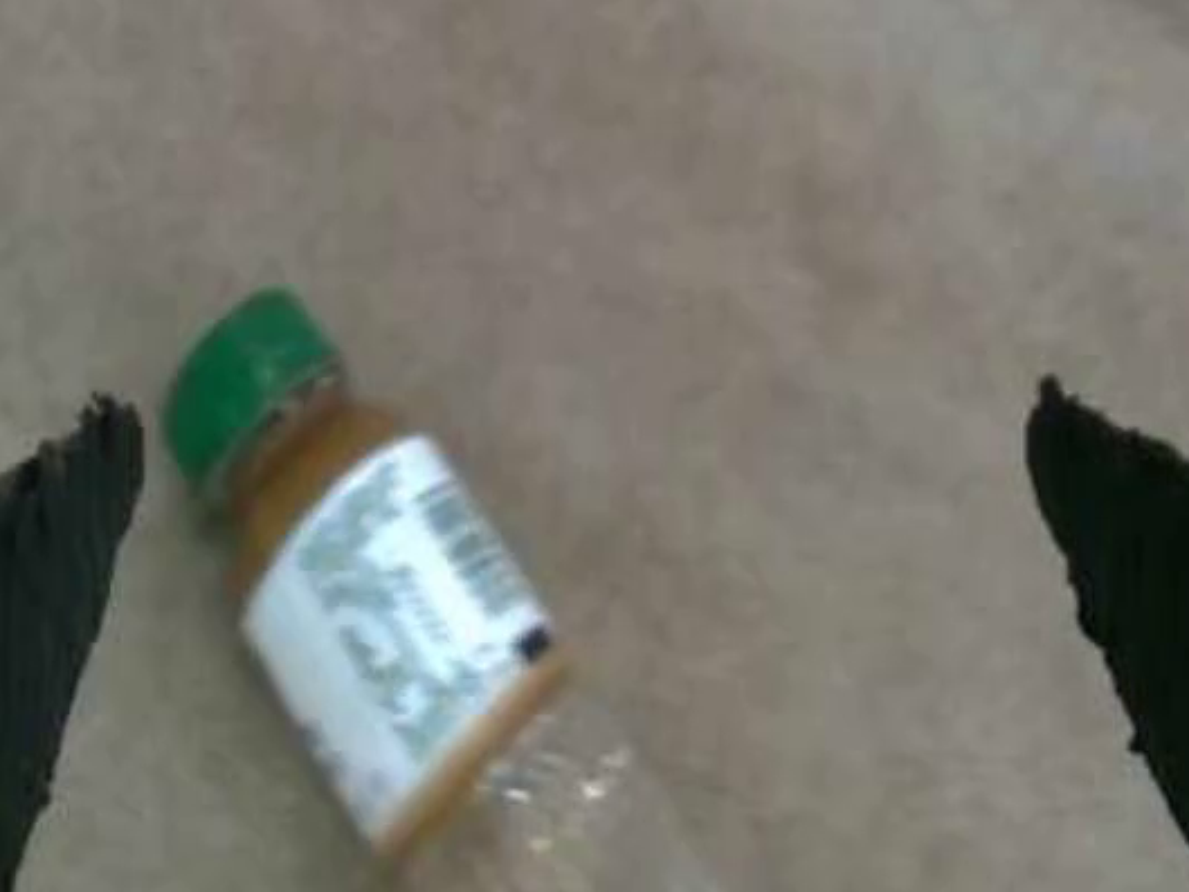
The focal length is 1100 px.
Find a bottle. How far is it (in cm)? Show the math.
Location: (412, 650)
Endpoints: (356, 822), (573, 692)
Apparent size = √((573 − 356)² + (822 − 692)²) = 253 px
Physical size ≈ 5.0 cm
Distance from the camera = focal length × physical size ÷ apparent size = 1100 × 5.0 ÷ 253 = 21.7 cm
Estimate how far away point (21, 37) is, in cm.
30.0
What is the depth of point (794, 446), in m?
0.32
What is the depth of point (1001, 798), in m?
0.30
